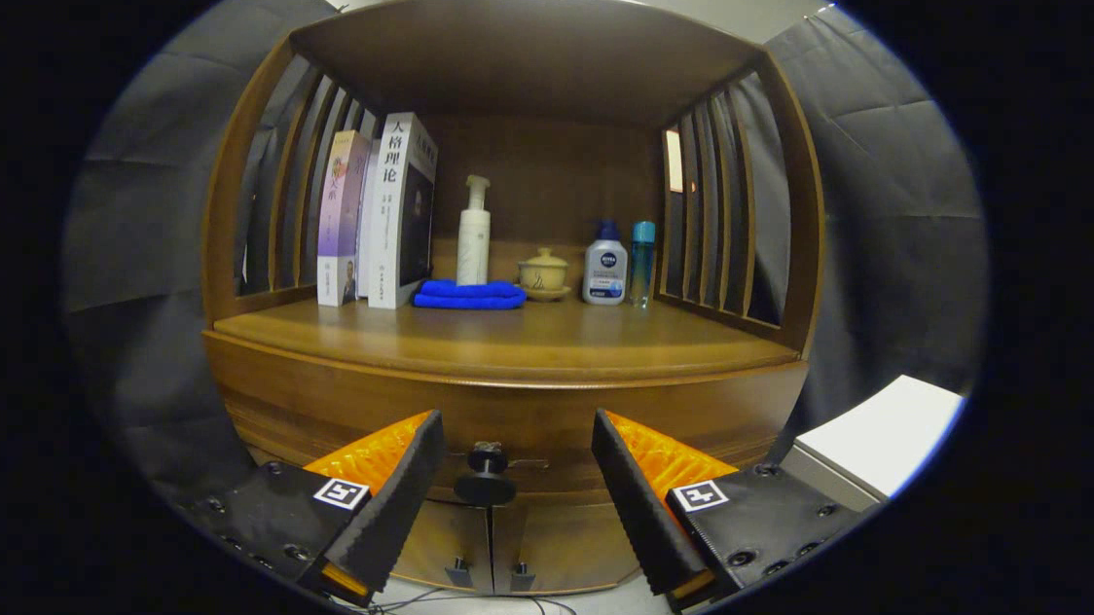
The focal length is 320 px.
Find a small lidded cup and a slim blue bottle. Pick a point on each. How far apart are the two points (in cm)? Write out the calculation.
Small lidded cup: pixel (543, 275), depth: about 43.6 cm
Slim blue bottle: pixel (643, 262), depth: about 44.7 cm
Difference across the image: about 15.1 cm
Depth difference = 44.7 - 43.6 = 1.1 cm
Distance = sqrt(difference across the image^2 + depth difference^2) = sqrt(15.1^2 + 1.1^2) = 15.1 cm
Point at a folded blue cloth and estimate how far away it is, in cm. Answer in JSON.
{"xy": [469, 294], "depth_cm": 36.8}
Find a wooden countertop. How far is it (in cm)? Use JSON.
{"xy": [501, 336], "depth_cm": 26.2}
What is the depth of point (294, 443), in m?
0.179
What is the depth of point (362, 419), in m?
0.178
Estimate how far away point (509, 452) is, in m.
0.183
